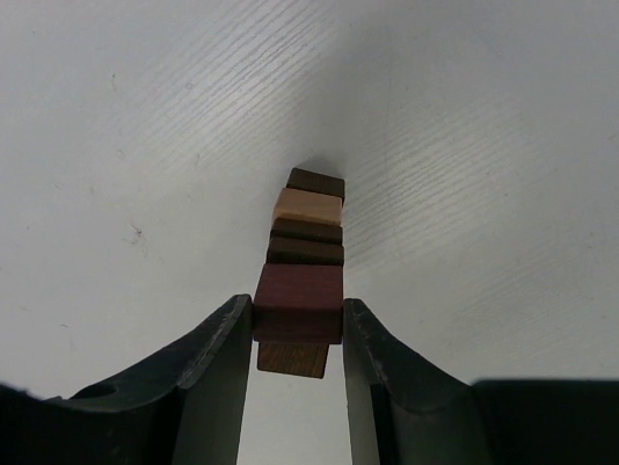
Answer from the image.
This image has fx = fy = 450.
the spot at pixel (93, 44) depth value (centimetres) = 23.0
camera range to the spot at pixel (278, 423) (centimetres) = 33.0
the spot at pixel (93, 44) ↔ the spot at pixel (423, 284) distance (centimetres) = 22.1
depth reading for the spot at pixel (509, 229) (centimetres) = 25.4
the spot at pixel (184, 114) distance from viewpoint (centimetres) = 24.1
